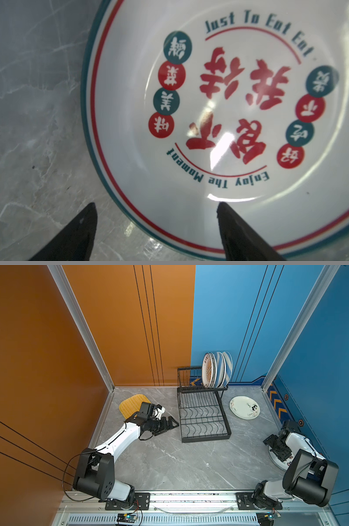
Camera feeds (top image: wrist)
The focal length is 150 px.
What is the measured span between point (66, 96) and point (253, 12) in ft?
0.448

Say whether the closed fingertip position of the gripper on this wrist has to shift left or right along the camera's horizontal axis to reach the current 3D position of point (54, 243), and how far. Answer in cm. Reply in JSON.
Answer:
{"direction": "left", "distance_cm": 4.0}

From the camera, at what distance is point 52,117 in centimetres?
10.6

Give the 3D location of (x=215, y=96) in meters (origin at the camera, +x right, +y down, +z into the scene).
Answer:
(0.027, -0.022, 0.104)

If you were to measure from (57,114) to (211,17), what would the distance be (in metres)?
0.127

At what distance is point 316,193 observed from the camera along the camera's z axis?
117 millimetres

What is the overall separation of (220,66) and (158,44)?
4.3 centimetres

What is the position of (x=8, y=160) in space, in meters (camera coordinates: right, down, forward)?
(-0.144, 0.025, 0.112)

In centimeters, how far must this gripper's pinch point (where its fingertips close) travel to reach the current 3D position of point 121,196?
2.5

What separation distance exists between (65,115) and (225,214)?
12.9cm

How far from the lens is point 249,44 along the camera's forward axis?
0.317 feet

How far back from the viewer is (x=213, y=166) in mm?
116

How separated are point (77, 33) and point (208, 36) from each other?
0.294 feet

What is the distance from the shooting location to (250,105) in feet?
0.350

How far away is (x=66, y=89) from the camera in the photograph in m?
0.103

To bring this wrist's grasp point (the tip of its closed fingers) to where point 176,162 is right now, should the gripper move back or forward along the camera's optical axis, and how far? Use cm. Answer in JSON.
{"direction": "forward", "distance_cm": 1.8}

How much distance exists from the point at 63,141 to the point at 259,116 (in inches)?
5.92

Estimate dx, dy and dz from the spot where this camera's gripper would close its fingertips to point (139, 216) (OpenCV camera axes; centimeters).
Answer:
(-1.3, 1.0, 0.9)

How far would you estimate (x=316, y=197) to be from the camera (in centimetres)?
11.7

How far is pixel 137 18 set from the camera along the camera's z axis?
0.270 ft

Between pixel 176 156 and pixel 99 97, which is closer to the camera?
pixel 99 97

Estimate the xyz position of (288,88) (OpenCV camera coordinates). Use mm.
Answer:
(73, -26, 105)

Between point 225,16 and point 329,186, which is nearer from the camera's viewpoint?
point 225,16

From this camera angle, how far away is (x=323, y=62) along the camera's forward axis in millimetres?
100

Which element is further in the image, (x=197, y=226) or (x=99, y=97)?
(x=197, y=226)
